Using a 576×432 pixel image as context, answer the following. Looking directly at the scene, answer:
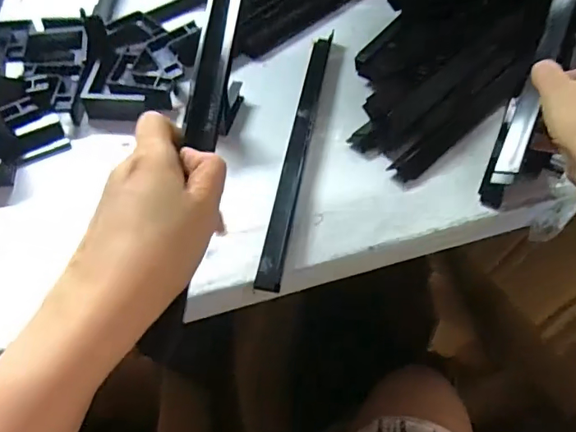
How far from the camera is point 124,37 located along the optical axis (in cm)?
48.6

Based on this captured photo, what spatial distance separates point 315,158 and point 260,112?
0.240ft

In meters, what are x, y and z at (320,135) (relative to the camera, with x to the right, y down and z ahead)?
(0.028, -0.070, 0.440)

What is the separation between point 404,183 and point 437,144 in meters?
0.050

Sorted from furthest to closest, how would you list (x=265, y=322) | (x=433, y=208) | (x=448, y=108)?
1. (x=265, y=322)
2. (x=448, y=108)
3. (x=433, y=208)

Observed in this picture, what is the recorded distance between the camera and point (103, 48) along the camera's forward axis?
466 mm

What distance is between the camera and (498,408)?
2.241 feet

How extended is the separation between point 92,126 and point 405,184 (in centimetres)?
27.8

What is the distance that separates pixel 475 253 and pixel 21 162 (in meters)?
0.476

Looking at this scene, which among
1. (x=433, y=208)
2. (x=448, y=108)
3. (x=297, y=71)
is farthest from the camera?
(x=297, y=71)

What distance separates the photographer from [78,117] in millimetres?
440

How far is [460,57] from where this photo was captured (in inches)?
18.52

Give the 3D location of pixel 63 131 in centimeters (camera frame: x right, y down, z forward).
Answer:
(-19.5, -7.3, 43.9)

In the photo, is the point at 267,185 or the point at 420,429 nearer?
the point at 267,185

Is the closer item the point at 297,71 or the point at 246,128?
the point at 246,128

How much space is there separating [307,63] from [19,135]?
0.878 feet

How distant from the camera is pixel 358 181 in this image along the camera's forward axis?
411mm

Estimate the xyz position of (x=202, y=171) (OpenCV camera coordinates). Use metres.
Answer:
(-0.048, -0.025, 0.283)

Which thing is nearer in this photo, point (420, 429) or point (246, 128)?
point (246, 128)

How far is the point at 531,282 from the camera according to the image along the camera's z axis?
527 mm

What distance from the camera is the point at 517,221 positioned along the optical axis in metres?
0.411

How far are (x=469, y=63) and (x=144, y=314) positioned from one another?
37.5 centimetres

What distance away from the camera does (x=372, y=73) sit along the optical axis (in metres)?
0.468
